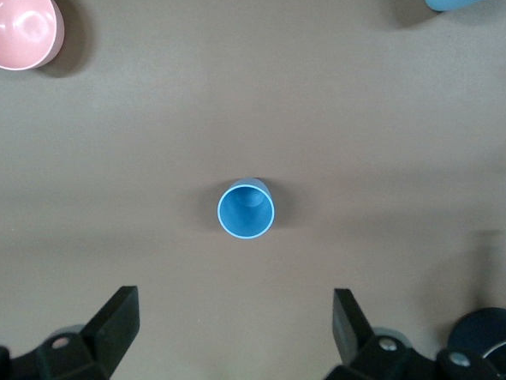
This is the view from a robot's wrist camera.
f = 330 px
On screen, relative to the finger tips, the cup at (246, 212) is higher.
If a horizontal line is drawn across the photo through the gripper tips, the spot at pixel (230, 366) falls below it.
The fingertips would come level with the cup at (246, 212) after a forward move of 38 centimetres.
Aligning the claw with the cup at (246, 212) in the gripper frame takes 1 centimetre to the left and 4 centimetres down.
